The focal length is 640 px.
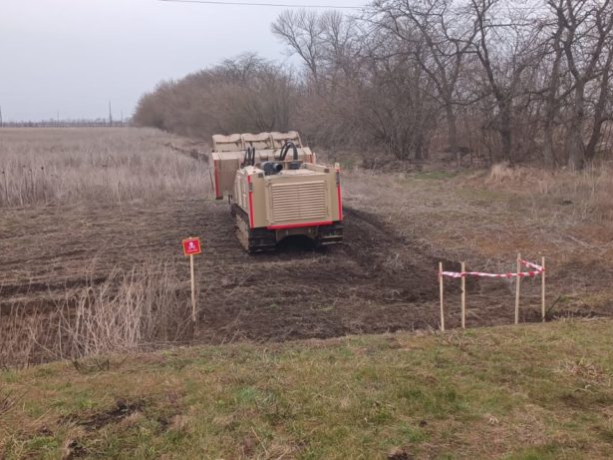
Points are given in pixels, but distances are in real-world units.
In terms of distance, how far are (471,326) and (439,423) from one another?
11.0 ft

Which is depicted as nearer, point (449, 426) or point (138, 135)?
point (449, 426)

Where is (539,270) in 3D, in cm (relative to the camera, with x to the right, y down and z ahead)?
(270, 47, 735)

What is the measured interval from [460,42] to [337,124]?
927 centimetres

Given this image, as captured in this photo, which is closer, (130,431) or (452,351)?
(130,431)

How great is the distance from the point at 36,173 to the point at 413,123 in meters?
16.1

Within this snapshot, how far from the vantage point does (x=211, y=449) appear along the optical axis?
374 cm

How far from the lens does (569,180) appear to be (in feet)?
62.1

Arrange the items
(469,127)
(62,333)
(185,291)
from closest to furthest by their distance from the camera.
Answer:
1. (62,333)
2. (185,291)
3. (469,127)

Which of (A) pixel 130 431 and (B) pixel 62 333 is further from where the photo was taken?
(B) pixel 62 333

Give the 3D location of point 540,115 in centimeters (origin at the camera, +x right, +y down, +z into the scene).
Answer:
(842, -412, 2286)

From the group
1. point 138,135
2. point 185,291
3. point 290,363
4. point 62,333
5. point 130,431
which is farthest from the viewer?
point 138,135

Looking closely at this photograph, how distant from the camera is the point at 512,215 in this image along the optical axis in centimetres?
1461

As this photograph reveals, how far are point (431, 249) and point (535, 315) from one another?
3.77 metres

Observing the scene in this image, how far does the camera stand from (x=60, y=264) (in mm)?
10375

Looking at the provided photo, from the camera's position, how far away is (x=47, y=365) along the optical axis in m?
5.62

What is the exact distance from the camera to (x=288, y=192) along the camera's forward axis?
413 inches

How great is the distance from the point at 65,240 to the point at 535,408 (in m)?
10.1

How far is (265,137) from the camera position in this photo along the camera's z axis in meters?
14.6

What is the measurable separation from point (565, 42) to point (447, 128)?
29.4ft

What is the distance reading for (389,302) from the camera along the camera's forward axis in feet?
27.9

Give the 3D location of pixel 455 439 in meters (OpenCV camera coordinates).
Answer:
(0.90, 1.26, 3.85)

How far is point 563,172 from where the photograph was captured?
2059 cm
